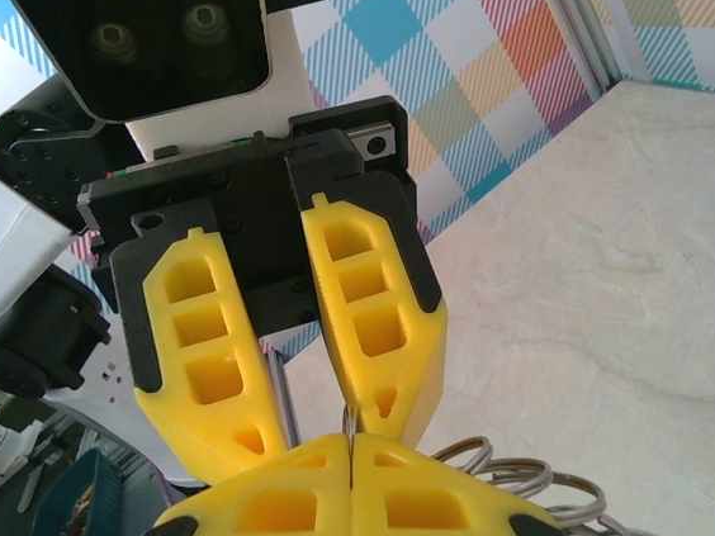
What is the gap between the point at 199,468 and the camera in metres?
0.102

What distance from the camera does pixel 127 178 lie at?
0.439ft

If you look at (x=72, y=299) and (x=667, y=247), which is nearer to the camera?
(x=72, y=299)

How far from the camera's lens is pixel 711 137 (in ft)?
1.960

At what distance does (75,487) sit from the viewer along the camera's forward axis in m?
0.916

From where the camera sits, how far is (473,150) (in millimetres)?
837

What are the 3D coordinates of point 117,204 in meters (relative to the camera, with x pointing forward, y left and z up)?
(0.130, 0.064, 0.017)

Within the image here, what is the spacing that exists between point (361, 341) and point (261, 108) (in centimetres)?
8.0

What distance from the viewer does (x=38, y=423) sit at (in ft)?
4.346

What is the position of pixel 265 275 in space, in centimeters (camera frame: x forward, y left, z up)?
(15.9, 2.9, -0.2)

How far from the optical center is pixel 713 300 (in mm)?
466

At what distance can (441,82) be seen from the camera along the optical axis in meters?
0.773

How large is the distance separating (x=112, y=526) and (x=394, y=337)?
89.4 centimetres

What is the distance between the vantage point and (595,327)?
523 millimetres

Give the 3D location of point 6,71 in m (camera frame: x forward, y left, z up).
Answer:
(0.618, 0.446, 0.250)

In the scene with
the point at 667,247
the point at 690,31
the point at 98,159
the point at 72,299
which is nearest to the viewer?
the point at 98,159

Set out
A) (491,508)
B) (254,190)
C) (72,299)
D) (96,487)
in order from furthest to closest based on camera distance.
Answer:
(96,487), (72,299), (254,190), (491,508)

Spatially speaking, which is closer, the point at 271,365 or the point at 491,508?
the point at 491,508

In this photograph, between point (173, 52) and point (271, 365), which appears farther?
point (271, 365)

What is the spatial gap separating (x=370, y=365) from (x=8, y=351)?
0.393 metres

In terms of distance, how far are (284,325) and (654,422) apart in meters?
0.396

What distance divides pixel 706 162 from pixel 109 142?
626mm

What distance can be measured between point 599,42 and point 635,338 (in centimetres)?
52.7
